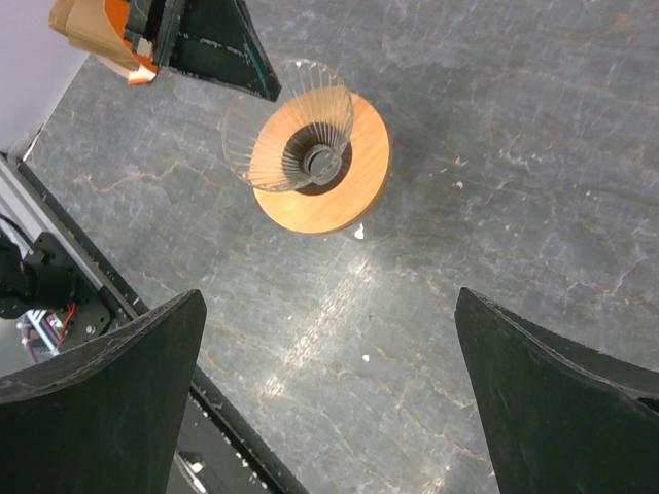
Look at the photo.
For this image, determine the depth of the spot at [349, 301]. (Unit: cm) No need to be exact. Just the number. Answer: 48
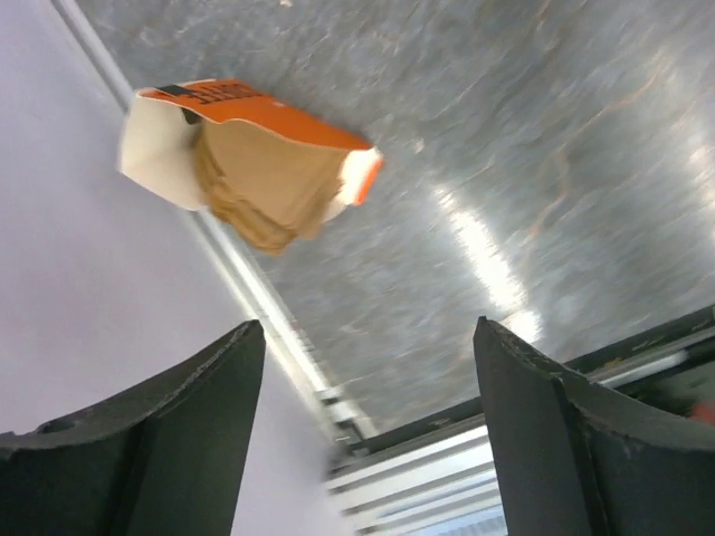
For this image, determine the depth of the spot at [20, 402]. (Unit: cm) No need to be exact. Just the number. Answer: 29
